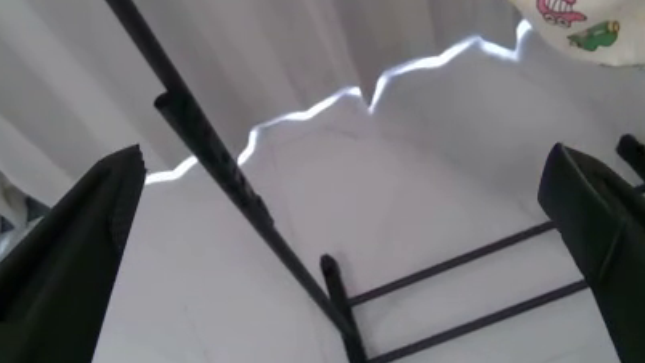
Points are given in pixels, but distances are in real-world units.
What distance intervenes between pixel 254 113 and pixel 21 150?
62.5 centimetres

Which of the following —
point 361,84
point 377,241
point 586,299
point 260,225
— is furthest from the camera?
point 361,84

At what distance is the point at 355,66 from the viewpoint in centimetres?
143.5

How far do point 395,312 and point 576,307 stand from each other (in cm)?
35.2

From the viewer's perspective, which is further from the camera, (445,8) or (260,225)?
(445,8)

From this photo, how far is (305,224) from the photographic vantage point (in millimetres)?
1323

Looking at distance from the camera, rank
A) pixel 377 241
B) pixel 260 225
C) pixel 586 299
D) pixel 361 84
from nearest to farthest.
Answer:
1. pixel 260 225
2. pixel 586 299
3. pixel 377 241
4. pixel 361 84

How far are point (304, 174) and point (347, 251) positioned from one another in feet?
0.885

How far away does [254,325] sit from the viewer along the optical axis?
47.34 inches

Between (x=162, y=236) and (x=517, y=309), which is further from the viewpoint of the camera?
(x=162, y=236)

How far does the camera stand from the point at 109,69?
1.256 meters

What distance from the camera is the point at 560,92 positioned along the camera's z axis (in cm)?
132.3

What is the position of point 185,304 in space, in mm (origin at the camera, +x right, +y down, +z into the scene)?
(-342, 307, 1289)

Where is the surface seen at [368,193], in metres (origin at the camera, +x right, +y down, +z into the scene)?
(0.115, 0.031, 1.318)

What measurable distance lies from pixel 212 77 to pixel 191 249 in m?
0.459

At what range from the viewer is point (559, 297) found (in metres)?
1.039

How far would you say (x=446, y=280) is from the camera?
113.2 centimetres

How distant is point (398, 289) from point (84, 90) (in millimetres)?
905

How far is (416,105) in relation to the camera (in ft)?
4.683

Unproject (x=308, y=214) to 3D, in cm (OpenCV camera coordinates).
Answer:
(-3.5, 8.5, 133.5)

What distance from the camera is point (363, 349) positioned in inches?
42.67
